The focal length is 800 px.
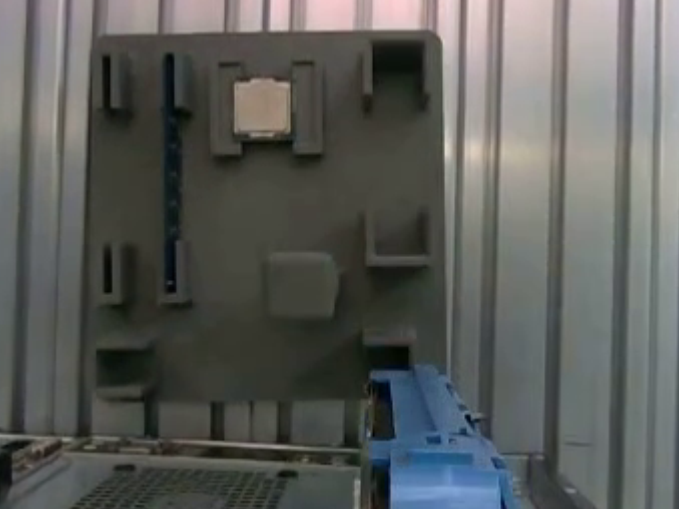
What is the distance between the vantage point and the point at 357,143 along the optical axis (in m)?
0.469

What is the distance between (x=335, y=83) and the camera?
47.0 cm

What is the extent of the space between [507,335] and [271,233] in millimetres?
154

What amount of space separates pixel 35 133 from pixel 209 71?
11.4 cm

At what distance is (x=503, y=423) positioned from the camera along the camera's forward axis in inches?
18.62

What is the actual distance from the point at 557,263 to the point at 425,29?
0.164 meters

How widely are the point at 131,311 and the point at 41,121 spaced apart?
0.129 m

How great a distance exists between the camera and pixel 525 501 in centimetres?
42.6

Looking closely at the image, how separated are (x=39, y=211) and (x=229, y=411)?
6.53 inches

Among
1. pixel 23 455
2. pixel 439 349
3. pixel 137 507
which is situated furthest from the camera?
pixel 439 349

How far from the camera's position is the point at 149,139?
0.475 metres

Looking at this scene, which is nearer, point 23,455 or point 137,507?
point 137,507

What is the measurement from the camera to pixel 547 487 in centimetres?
41.1

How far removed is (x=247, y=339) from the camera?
47.0cm

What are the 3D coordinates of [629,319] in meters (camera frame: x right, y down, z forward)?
(0.176, 0.039, 0.472)

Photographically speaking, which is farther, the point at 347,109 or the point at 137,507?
the point at 347,109

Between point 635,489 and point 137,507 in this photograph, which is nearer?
point 137,507

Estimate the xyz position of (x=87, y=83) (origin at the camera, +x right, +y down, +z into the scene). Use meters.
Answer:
(-0.152, -0.103, 0.486)

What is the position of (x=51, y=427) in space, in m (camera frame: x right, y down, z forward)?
(-0.171, 0.103, 0.481)

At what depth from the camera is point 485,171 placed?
0.481m

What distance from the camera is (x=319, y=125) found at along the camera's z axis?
46.1 centimetres

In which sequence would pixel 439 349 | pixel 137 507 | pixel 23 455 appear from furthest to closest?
pixel 439 349 → pixel 23 455 → pixel 137 507

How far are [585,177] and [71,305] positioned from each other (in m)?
0.319
